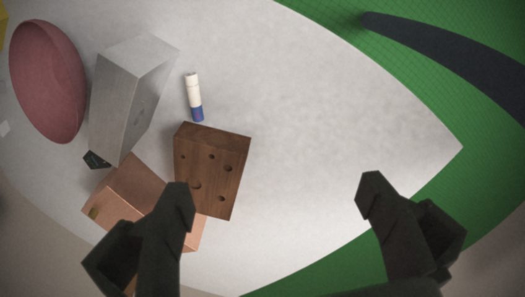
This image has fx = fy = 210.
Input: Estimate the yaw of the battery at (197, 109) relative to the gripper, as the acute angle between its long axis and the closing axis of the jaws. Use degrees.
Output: 90
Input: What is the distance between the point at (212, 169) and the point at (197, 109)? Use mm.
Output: 57
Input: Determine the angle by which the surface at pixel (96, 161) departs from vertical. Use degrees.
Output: 90
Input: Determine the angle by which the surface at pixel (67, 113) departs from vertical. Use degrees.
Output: 46
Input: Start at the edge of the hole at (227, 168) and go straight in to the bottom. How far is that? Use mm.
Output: 4
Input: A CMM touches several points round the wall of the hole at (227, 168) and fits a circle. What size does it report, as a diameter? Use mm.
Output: 9
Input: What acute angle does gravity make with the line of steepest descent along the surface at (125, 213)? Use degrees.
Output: 90
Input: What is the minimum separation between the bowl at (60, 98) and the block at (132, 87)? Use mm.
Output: 23
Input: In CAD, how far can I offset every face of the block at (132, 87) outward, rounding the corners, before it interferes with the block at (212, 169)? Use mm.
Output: 31
